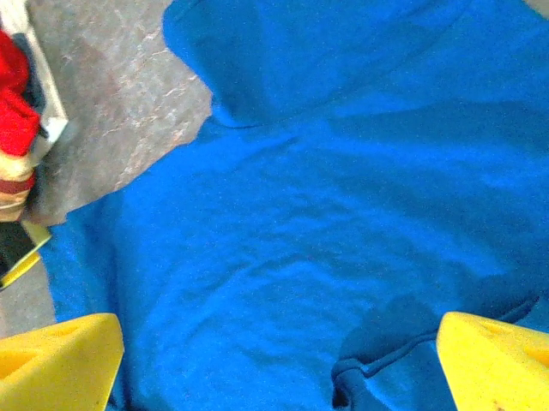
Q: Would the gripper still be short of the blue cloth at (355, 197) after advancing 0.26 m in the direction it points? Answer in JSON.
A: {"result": false}
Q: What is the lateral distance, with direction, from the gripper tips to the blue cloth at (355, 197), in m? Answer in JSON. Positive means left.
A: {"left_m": -0.048}
